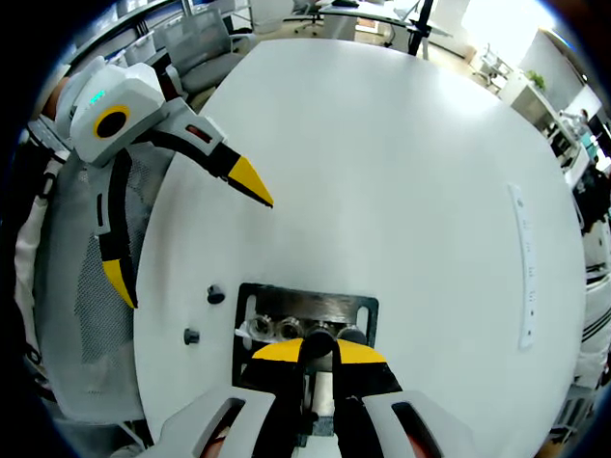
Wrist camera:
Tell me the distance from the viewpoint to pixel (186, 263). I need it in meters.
Close to 0.205 meters.
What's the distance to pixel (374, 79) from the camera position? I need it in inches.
It's 12.2 inches away.
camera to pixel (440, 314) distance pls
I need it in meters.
That's 0.179 meters.
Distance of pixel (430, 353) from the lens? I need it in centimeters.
I'd say 16.6 centimeters.
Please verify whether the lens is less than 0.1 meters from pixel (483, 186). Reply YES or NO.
NO
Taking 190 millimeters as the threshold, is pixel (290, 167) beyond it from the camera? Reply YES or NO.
YES
